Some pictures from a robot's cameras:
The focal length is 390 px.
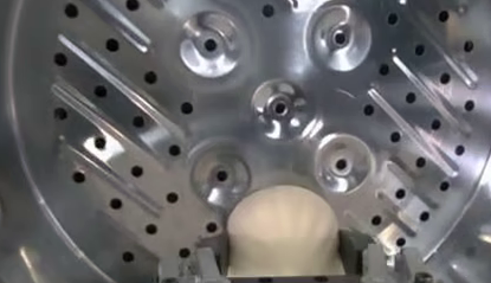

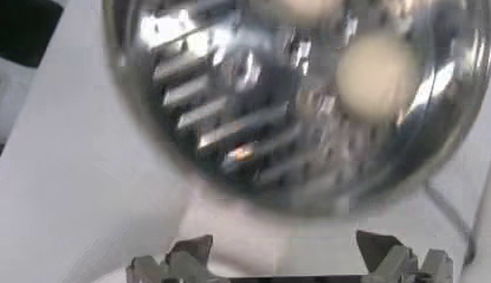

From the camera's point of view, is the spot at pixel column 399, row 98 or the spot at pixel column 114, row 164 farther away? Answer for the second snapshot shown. The spot at pixel column 114, row 164.
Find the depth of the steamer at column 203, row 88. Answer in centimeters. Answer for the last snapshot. 33.4 cm.
